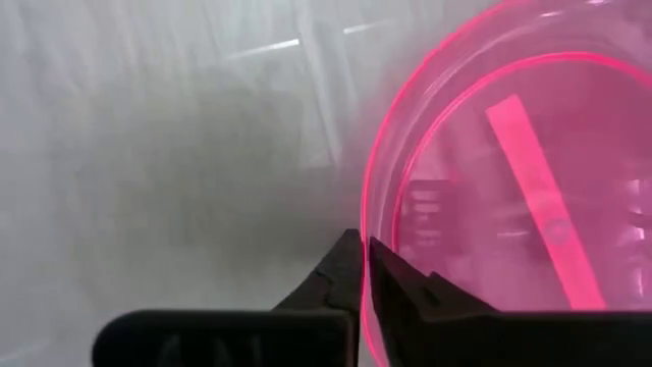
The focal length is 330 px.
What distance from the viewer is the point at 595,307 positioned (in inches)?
5.44

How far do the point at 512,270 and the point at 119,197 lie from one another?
0.14m

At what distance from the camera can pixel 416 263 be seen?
11.9 centimetres

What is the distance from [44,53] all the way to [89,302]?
0.07 m

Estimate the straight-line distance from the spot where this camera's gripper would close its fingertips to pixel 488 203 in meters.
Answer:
0.05

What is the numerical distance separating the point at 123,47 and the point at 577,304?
184 mm

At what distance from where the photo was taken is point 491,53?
0.12 meters

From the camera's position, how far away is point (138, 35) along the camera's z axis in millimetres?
83

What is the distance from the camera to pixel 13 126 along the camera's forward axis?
0.08 metres

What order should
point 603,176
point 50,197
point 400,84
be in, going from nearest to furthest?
1. point 50,197
2. point 400,84
3. point 603,176

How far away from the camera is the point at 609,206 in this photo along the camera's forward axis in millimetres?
132

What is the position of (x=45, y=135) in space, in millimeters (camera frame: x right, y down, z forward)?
(-70, -13, 82)

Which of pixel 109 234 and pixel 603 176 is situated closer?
pixel 109 234

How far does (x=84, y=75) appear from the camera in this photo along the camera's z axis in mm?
82

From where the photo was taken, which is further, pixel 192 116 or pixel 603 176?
pixel 603 176

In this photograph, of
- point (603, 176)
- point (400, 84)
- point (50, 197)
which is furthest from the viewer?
point (603, 176)

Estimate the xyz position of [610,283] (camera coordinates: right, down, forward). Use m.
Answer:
(0.118, 0.041, 0.138)

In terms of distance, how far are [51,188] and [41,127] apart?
1.5cm

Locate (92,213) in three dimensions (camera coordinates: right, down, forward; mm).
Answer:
(-63, 7, 87)

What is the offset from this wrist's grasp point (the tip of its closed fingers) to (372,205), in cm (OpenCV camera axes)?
(0.4, -1.2, 0.2)

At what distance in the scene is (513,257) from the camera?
12.6 centimetres

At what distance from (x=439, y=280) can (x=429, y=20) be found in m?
0.08

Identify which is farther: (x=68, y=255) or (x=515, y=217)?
(x=515, y=217)

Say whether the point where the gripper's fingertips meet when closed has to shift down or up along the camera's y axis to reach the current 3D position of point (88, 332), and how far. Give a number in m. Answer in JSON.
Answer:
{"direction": "down", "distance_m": 0.022}

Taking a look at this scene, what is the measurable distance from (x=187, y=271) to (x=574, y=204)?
14.2cm

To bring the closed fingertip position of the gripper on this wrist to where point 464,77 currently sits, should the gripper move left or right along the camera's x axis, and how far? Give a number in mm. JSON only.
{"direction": "right", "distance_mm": 36}

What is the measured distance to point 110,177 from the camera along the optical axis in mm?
87
